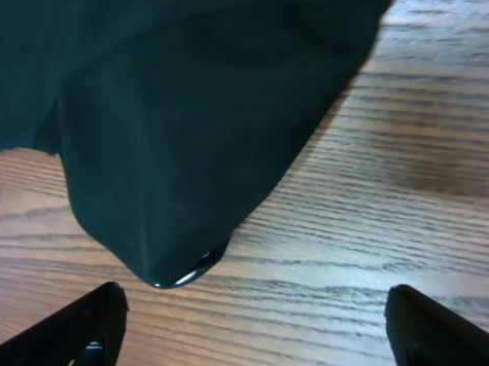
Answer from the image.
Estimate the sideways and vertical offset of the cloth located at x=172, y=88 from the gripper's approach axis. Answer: Left by 3.6 cm and up by 4.7 cm.
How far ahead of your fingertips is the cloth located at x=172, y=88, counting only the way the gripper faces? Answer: 7.5 cm.
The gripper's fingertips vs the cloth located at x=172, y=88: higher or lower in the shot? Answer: Lower.
